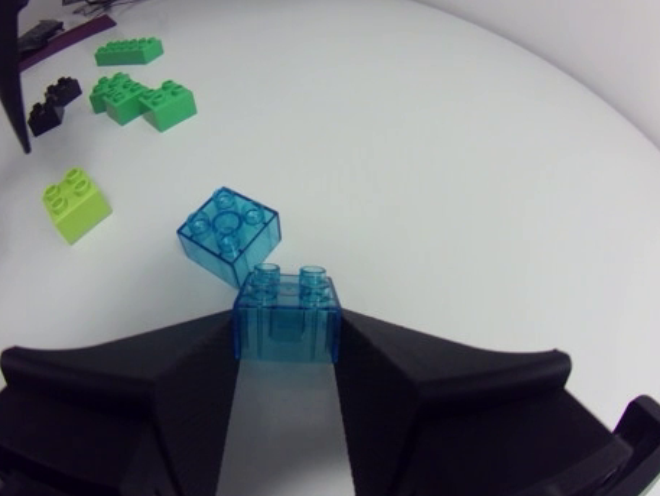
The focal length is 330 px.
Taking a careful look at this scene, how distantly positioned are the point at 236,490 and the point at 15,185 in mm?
257

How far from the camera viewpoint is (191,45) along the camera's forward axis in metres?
0.303

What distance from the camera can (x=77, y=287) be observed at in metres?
0.124

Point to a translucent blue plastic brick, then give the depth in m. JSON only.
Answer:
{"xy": [286, 311], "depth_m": 0.096}

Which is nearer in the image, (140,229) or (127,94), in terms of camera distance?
(140,229)

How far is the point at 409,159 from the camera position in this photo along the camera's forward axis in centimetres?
18.9

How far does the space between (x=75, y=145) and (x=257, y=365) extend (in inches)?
8.66

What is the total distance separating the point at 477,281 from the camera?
0.467ft

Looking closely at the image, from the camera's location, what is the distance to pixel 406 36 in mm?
339

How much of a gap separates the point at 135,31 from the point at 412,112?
0.469 metres

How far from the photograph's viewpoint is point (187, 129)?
199 millimetres

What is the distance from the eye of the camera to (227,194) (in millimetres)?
137

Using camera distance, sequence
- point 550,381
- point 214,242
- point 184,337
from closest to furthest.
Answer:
point 550,381 → point 184,337 → point 214,242

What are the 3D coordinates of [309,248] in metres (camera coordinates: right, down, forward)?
(-0.009, 0.000, 0.148)

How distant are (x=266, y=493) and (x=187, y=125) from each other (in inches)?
8.61

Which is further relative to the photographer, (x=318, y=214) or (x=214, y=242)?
(x=318, y=214)

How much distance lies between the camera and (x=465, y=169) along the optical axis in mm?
188

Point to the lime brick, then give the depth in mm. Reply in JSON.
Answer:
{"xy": [75, 207], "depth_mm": 129}

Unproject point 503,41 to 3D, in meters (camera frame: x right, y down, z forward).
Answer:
(0.294, -0.323, 0.401)
